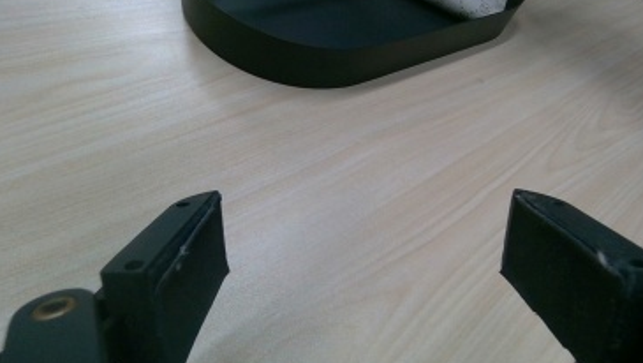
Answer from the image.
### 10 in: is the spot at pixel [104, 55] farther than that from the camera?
No.

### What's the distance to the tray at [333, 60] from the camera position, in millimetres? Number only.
216

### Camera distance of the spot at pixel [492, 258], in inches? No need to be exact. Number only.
8

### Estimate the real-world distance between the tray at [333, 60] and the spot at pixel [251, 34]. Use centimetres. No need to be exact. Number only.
5

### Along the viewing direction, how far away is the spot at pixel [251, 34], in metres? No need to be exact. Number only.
0.20

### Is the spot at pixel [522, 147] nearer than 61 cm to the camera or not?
Yes.

